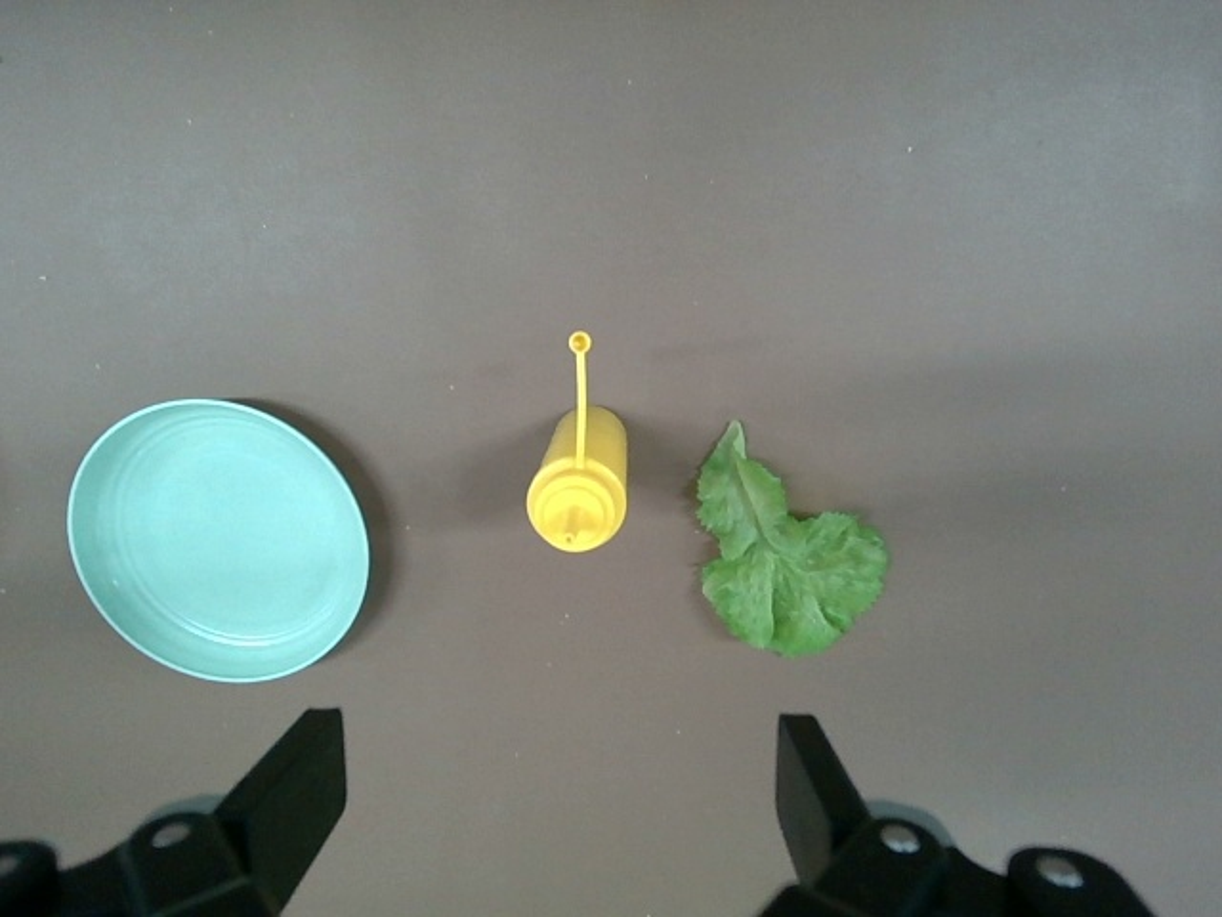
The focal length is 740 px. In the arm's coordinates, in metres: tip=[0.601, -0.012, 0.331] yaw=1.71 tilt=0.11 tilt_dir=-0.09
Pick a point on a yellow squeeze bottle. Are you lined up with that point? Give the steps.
Yellow squeeze bottle: at (579, 488)
Spot straight below the gripper: (596, 506)
Gap right in the image ≈ -0.008 m
Gap up in the image ≈ 0.009 m
Image right, in the arm's axes = (cos(yaw), sin(yaw)) = (cos(1.71), sin(1.71)) = (-0.139, 0.990)
Image up, in the arm's axes = (-sin(yaw), cos(yaw)) = (-0.990, -0.139)
Move = gap right × image right + gap up × image up = -0.008 × (-0.139, 0.990) + 0.009 × (-0.990, -0.139) = (-0.008, -0.009) m
New position = tip + move = (0.601, -0.012) + (-0.008, -0.009) = (0.593, -0.021) m
Length of the move = √((-0.008)² + (-0.009)²) = 0.012 m
Lined up (within 0.02 m)? 0.012 < 0.02, so yes
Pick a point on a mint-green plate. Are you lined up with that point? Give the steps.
Mint-green plate: at (218, 539)
Spot straight below the gripper: (596, 506)
Gap right in the image ≈ -0.265 m
Gap up in the image ≈ -0.063 m
Image right, in the arm's axes = (cos(yaw), sin(yaw)) = (cos(1.71), sin(1.71)) = (-0.139, 0.990)
Image up, in the arm's axes = (-sin(yaw), cos(yaw)) = (-0.990, -0.139)
Move = gap right × image right + gap up × image up = -0.265 × (-0.139, 0.990) + (-0.063) × (-0.990, -0.139) = (0.099, -0.254) m
New position = tip + move = (0.601, -0.012) + (0.099, -0.254) = (0.700, -0.266) m
Length of the move = √(0.099² + (-0.254)²) = 0.273 m
Lined up (within 0.02 m)? 0.273 ≥ 0.02, so no
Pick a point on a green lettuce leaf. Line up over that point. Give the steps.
Green lettuce leaf: at (791, 581)
Spot straight below the gripper: (596, 506)
Gap right in the image ≈ 0.124 m
Gap up in the image ≈ -0.095 m
Image right, in the arm's axes = (cos(yaw), sin(yaw)) = (cos(1.71), sin(1.71)) = (-0.139, 0.990)
Image up, in the arm's axes = (-sin(yaw), cos(yaw)) = (-0.990, -0.139)
Move = gap right × image right + gap up × image up = 0.124 × (-0.139, 0.990) + (-0.095) × (-0.990, -0.139) = (0.077, 0.136) m
New position = tip + move = (0.601, -0.012) + (0.077, 0.136) = (0.678, 0.124) m
Length of the move = √(0.077² + 0.136²) = 0.156 m
Lined up before the move (within 0.02 m)? 0.156 ≥ 0.02, so no
